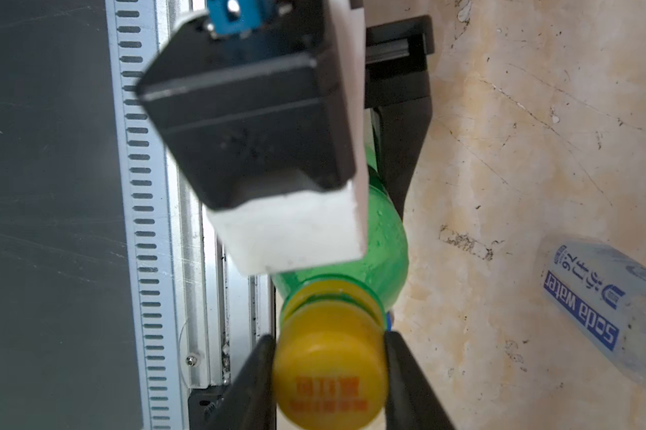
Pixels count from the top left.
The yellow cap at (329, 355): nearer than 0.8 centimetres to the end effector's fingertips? no
